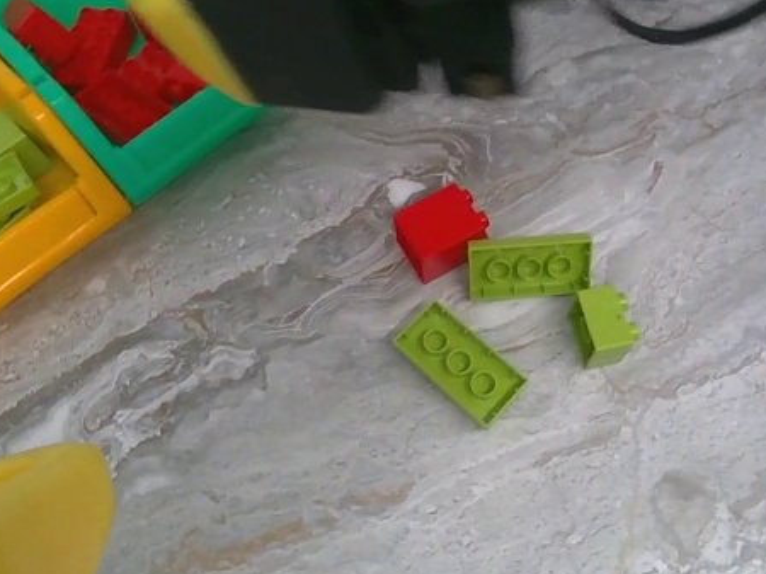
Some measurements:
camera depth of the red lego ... 35 centimeters.
